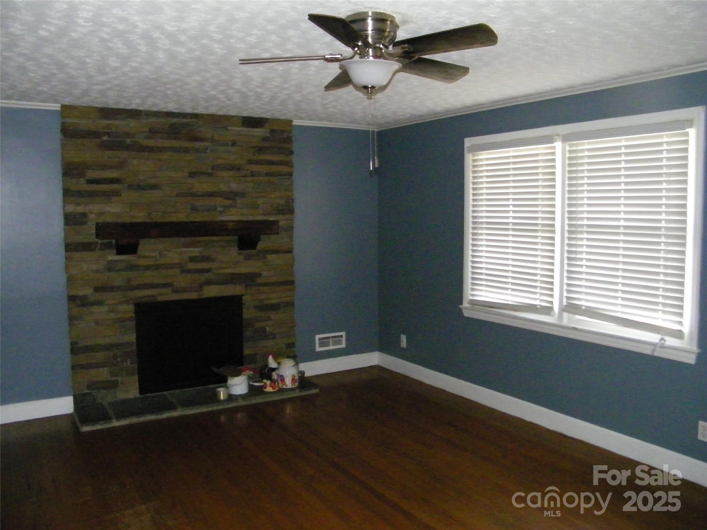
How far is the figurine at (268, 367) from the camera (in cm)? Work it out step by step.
Endpoints: (269, 354), (269, 380)
Physical size ≈ 23.1 cm
Size in pixels = 380 - 354 = 26 px
Focal length ≈ 570 px
Distance = focal length · physical size / size in pixels = 570 · 23.1 / 26 = 506.4 cm
